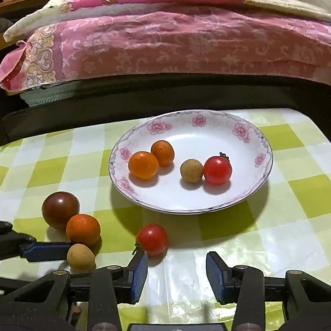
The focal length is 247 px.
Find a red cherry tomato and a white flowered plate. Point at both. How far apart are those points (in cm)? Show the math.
Red cherry tomato: at (152, 239), depth ≈ 20.6 cm
White flowered plate: at (263, 175), depth ≈ 22.7 cm
Difference in the image plane ≈ 11.8 cm
Depth difference = 22.7 − 20.6 = 2.1 cm
Total distance = √(difference in the image plane² + depth difference²) = √(11.8² + 2.1²) = 12.0 cm
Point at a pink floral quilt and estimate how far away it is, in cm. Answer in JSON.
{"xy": [210, 39], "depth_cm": 30.2}
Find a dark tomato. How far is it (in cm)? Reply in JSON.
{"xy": [60, 209], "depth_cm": 22.1}
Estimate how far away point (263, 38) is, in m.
0.30
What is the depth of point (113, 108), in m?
0.36
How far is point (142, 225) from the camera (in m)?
0.24
